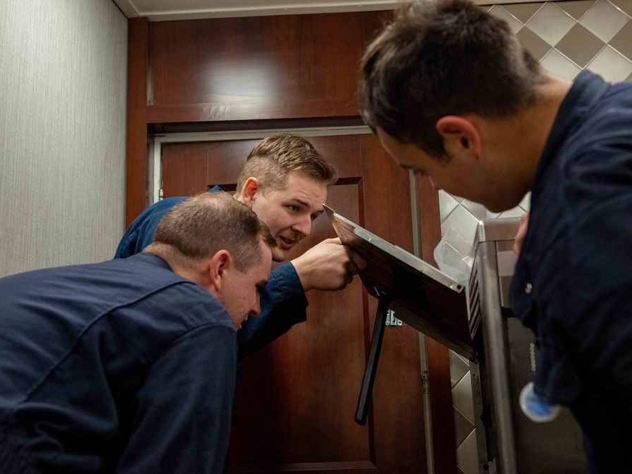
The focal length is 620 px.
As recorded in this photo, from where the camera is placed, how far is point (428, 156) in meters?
0.67

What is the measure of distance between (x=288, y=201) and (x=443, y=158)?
3.13 ft

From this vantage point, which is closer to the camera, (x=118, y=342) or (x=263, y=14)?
(x=118, y=342)

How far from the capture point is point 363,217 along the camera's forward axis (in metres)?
2.00

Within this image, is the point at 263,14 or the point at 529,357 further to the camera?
the point at 263,14

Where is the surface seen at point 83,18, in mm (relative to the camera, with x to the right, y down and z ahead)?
(-690, -650, 1858)

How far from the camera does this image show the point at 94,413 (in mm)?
821

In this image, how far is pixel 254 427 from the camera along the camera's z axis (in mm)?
1906

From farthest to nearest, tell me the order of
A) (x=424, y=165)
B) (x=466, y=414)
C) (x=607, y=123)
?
(x=466, y=414)
(x=424, y=165)
(x=607, y=123)

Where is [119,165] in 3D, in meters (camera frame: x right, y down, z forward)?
(-0.63, -0.23, 2.01)

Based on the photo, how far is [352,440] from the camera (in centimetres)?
188

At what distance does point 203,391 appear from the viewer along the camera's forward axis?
85cm

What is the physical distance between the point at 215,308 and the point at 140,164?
1232 millimetres

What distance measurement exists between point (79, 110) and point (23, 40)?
275 mm

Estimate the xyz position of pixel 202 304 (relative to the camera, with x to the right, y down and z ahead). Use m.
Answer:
(-0.17, 0.10, 0.91)

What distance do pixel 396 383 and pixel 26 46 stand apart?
1378mm

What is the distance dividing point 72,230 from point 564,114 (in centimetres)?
145

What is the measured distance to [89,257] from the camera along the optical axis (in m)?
1.79

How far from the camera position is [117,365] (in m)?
0.84

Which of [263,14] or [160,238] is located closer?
[160,238]

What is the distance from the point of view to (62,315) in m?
0.83

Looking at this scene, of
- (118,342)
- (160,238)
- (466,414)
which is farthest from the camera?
(466,414)

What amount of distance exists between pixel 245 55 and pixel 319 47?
25 cm
